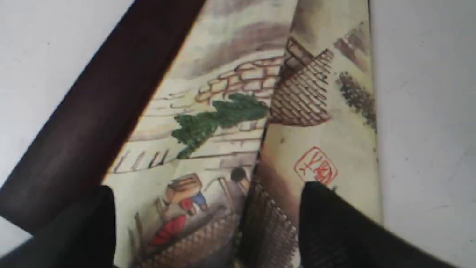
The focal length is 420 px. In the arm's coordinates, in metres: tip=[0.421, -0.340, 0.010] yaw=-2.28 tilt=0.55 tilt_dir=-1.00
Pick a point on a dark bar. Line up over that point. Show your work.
Dark bar: pixel (63, 166)
Where the gripper would land: (203, 213)
Gap right in the image ≈ -0.046 m
Gap up in the image ≈ 0.016 m
Image right, in the arm's axes = (cos(yaw), sin(yaw)) = (cos(-2.28), sin(-2.28)) = (-0.651, -0.759)
Image up, in the arm's axes = (-sin(yaw), cos(yaw)) = (0.759, -0.651)
Move = gap right * image right + gap up * image up = -0.046 * (-0.651, -0.759) + 0.016 * (0.759, -0.651) = (0.042, 0.024) m
Goal = tip + move = (0.421, -0.340) + (0.042, 0.024) = (0.463, -0.316) m
Distance to move = sqrt(0.042^2 + 0.024^2) = 0.048 m
Lined up before moving (within 0.02 m)? 0.048 >= 0.02, so no
